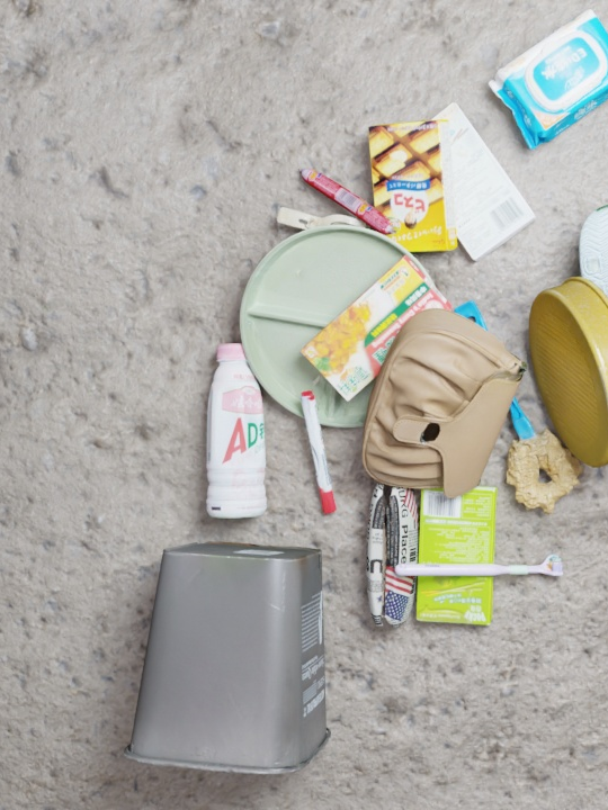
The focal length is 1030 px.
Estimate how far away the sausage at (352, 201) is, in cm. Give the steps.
Opposite edges: (302, 168), (393, 231)
True span parallel to the image plane ≈ 12.3 cm
Span in pixels = √((393 − 302)² + (231 − 168)²) = 111 px
Distance = focal length × true span ÷ span in pixels = 1030 × 12.3 ÷ 111 = 114.1 cm
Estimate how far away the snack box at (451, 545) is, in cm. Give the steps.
Opposite edges: (475, 487), (469, 625)
True span parallel to the image plane ≈ 15.7 cm
Span in pixels = √((475 − 469)² + (625 − 487)²) = 138 px
Distance = focal length × true span ÷ span in pixels = 1030 × 15.7 ÷ 138 = 117.2 cm
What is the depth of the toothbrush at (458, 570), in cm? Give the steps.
Opposite edges: (394, 567), (562, 565)
True span parallel to the image plane ≈ 18.6 cm
Span in pixels = √((562 − 394)² + (567 − 565)²) = 168 px
Distance = focal length × true span ÷ span in pixels = 1030 × 18.6 ÷ 168 = 114.0 cm
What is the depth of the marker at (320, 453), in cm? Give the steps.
Opposite edges: (306, 391), (330, 514)
True span parallel to the image plane ≈ 14.3 cm
Span in pixels = √((330 − 306)² + (514 − 391)²) = 125 px
Distance = focal length × true span ÷ span in pixels = 1030 × 14.3 ÷ 125 = 117.8 cm
